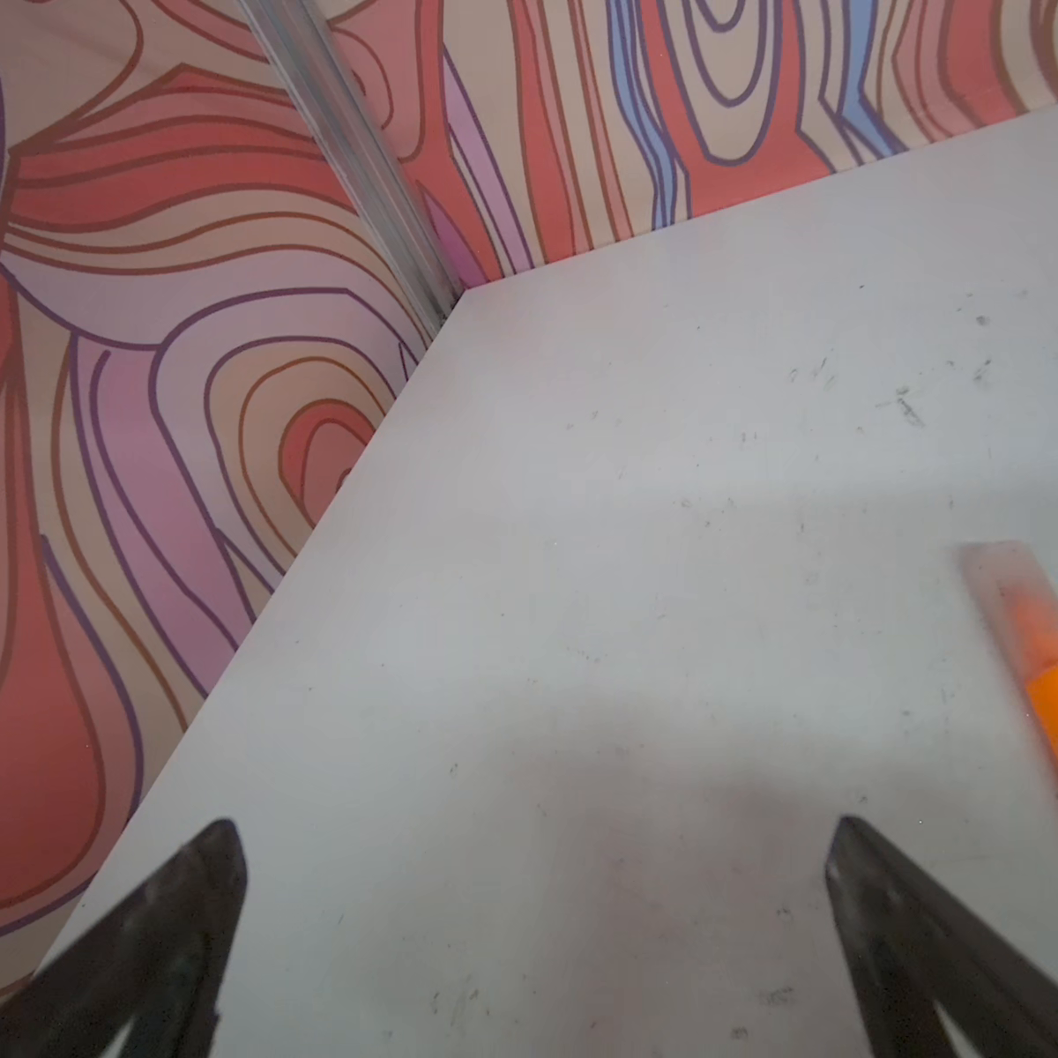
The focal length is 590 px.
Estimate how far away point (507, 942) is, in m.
0.16
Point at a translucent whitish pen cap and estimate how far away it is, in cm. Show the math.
Pixel: (1014, 592)
Endpoints: (986, 543), (1054, 667)
Span in the image = sqrt((1054 - 986)**2 + (667 - 543)**2) = 141 px
True span ~ 3.9 cm
Distance from the camera = focal length * true span / span in the image = 590 * 3.9 / 141 = 16.3 cm
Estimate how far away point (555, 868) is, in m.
0.17
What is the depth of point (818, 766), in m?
0.16
